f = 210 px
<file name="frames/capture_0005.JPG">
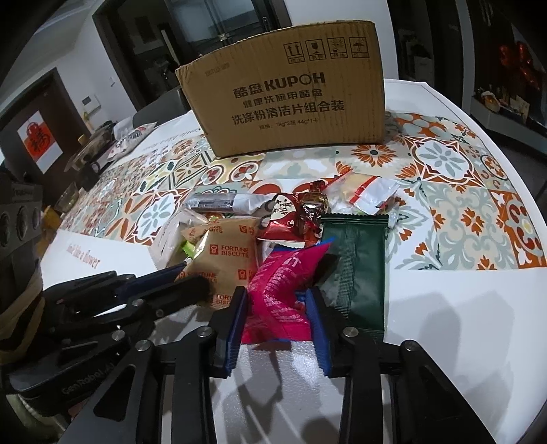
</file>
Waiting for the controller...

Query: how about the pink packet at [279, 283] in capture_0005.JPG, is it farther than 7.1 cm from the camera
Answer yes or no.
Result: yes
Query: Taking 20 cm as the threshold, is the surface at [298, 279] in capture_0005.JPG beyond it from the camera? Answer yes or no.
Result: no
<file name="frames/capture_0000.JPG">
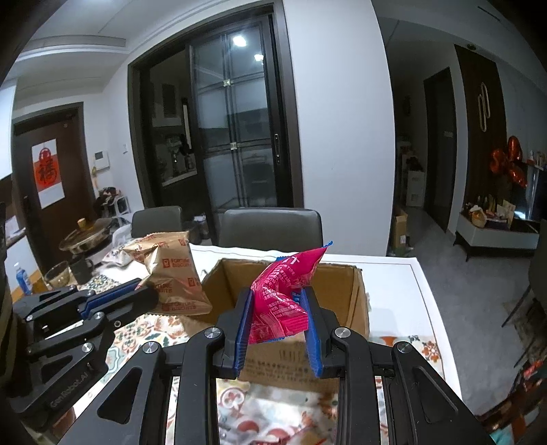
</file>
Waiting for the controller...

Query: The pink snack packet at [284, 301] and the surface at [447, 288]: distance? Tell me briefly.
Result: About 184.7 cm apart.
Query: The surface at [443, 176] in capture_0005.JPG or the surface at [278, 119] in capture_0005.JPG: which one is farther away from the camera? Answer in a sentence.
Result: The surface at [278, 119] in capture_0005.JPG sits farther back.
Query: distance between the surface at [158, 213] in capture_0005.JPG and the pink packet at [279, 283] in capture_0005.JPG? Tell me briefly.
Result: 22.7 cm
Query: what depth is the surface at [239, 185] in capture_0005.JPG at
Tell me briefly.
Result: 23.6 cm, roughly.
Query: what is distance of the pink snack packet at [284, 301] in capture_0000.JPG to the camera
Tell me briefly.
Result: About 10.3 cm.
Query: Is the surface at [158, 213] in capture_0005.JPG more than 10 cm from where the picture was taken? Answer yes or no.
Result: yes
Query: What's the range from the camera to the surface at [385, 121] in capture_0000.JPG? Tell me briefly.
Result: 99.6 cm from the camera.
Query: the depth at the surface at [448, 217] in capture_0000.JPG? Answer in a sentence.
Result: Its depth is about 202.0 cm.
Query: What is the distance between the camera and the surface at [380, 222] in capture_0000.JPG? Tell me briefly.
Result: About 128.6 cm.
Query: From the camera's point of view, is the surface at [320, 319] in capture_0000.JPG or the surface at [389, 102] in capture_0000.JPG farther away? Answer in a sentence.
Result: The surface at [389, 102] in capture_0000.JPG is the farther one.
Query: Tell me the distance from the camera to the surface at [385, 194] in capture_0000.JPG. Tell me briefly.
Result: 119.5 cm.
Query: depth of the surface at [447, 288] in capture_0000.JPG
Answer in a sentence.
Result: The camera is 125.9 cm from the surface at [447, 288] in capture_0000.JPG.
